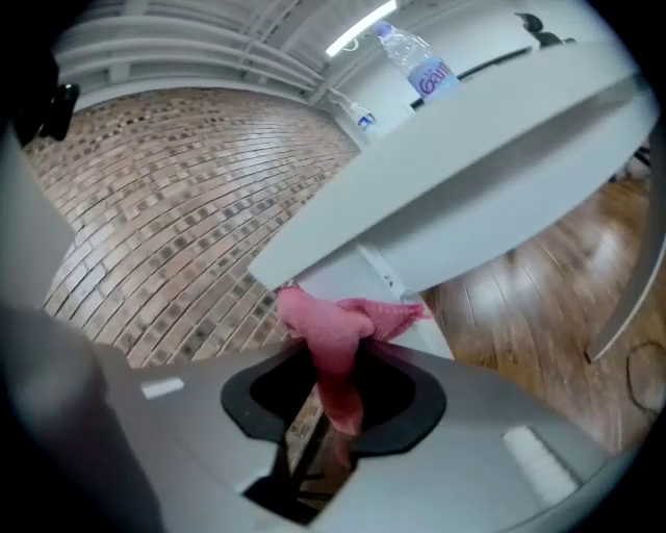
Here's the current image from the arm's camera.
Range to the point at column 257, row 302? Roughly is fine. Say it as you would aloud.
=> twenty-five inches
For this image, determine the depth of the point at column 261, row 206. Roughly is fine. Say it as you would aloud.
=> thirty-two inches
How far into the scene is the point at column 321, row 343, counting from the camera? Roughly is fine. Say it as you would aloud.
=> three inches
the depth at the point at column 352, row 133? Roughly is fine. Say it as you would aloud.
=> one hundred thirteen inches
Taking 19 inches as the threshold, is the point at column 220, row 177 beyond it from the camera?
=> yep
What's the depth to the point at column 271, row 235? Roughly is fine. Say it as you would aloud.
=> thirty-one inches
